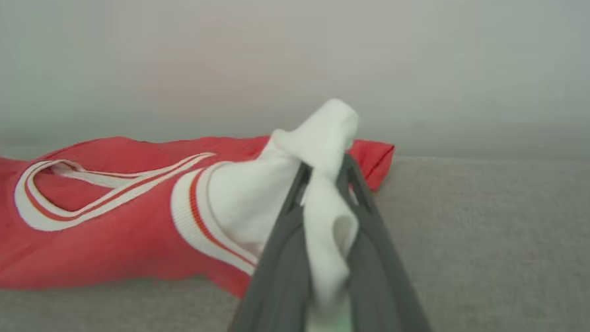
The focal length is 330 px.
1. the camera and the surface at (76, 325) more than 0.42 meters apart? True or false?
False.
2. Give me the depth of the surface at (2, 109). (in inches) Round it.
20 inches.
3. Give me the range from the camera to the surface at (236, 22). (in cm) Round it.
32 centimeters.
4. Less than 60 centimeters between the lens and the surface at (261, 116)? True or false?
True.
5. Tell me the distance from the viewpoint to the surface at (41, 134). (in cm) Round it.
53 centimeters.
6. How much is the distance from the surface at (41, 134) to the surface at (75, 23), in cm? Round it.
26 centimeters.
